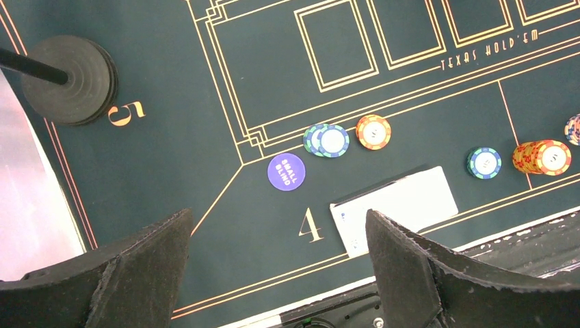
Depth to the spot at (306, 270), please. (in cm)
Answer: 37.8
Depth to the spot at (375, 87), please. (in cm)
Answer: 37.2
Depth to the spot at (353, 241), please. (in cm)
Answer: 35.9
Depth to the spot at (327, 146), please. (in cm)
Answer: 35.6
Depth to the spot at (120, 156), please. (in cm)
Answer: 37.0
